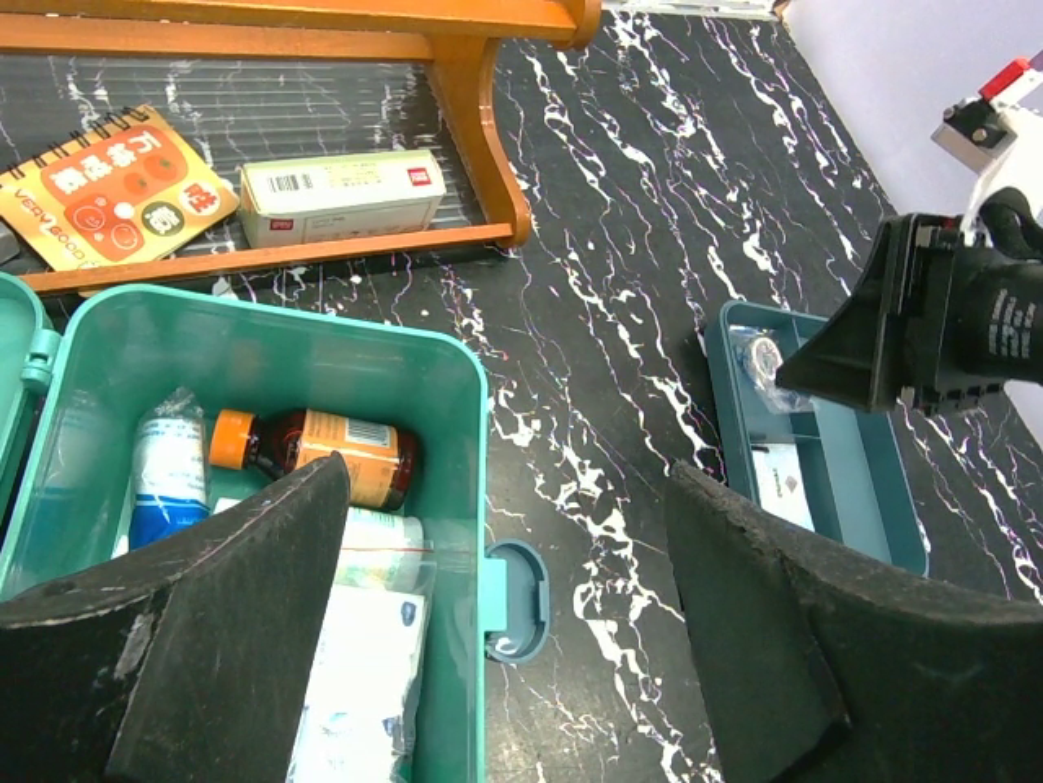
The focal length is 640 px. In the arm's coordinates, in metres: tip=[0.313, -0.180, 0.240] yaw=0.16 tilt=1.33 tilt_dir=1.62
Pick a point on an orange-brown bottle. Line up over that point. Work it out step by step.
Orange-brown bottle: pixel (281, 444)
Spot straight below the gripper: (371, 578)
Error right in the image ~ -0.044 m
Error up in the image ~ 0.065 m
Image right, in the arm's axes = (cos(yaw), sin(yaw)) = (cos(0.16), sin(0.16)) = (0.987, 0.159)
Image up, in the arm's axes = (-sin(yaw), cos(yaw)) = (-0.159, 0.987)
Move = error right * image right + error up * image up = -0.044 * (0.987, 0.159) + 0.065 * (-0.159, 0.987) = (-0.054, 0.057) m
New position = tip + move = (0.313, -0.180) + (-0.054, 0.057) = (0.259, -0.123) m
Distance to move = sqrt((-0.054)**2 + 0.057**2) = 0.079 m
Lined up before moving (within 0.02 m)? 0.079 >= 0.02, so no
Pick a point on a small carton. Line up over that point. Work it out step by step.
Small carton: pixel (338, 196)
Spot straight below the gripper: (371, 578)
Error right in the image ~ -0.037 m
Error up in the image ~ 0.210 m
Image right, in the arm's axes = (cos(yaw), sin(yaw)) = (cos(0.16), sin(0.16)) = (0.987, 0.159)
Image up, in the arm's axes = (-sin(yaw), cos(yaw)) = (-0.159, 0.987)
Move = error right * image right + error up * image up = -0.037 * (0.987, 0.159) + 0.210 * (-0.159, 0.987) = (-0.070, 0.201) m
New position = tip + move = (0.313, -0.180) + (-0.070, 0.201) = (0.243, 0.021) m
Distance to move = sqrt((-0.070)**2 + 0.201**2) = 0.213 m
Lined up before moving (within 0.02 m)? 0.213 >= 0.02, so no
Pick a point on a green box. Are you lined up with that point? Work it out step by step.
Green box: pixel (139, 341)
Spot straight below the gripper: (371, 578)
Error right in the image ~ -0.108 m
Error up in the image ~ 0.085 m
Image right, in the arm's axes = (cos(yaw), sin(yaw)) = (cos(0.16), sin(0.16)) = (0.987, 0.159)
Image up, in the arm's axes = (-sin(yaw), cos(yaw)) = (-0.159, 0.987)
Move = error right * image right + error up * image up = -0.108 * (0.987, 0.159) + 0.085 * (-0.159, 0.987) = (-0.120, 0.067) m
New position = tip + move = (0.313, -0.180) + (-0.120, 0.067) = (0.193, -0.113) m
Distance to move = sqrt((-0.120)**2 + 0.067**2) = 0.137 m
Lined up (within 0.02 m)? 0.137 >= 0.02, so no
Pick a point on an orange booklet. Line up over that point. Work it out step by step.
Orange booklet: pixel (121, 194)
Spot straight below the gripper: (371, 578)
Error right in the image ~ -0.152 m
Error up in the image ~ 0.208 m
Image right, in the arm's axes = (cos(yaw), sin(yaw)) = (cos(0.16), sin(0.16)) = (0.987, 0.159)
Image up, in the arm's axes = (-sin(yaw), cos(yaw)) = (-0.159, 0.987)
Move = error right * image right + error up * image up = -0.152 * (0.987, 0.159) + 0.208 * (-0.159, 0.987) = (-0.183, 0.181) m
New position = tip + move = (0.313, -0.180) + (-0.183, 0.181) = (0.130, 0.001) m
Distance to move = sqrt((-0.183)**2 + 0.181**2) = 0.257 m
Lined up before moving (within 0.02 m)? 0.257 >= 0.02, so no
